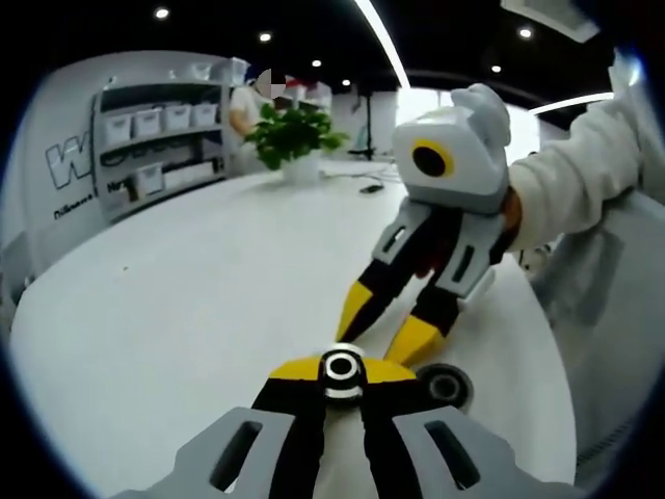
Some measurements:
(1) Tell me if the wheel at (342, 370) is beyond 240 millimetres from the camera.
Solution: nope
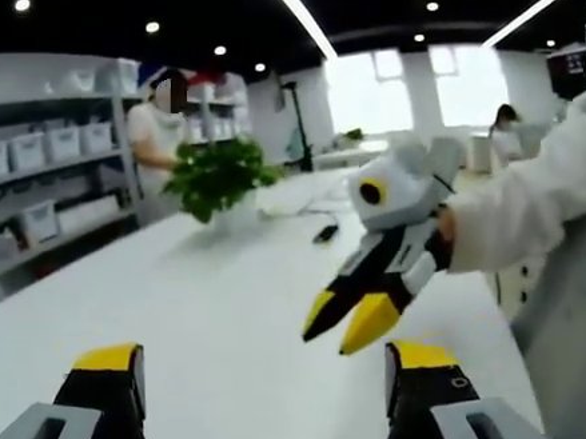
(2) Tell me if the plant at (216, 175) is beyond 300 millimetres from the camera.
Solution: yep
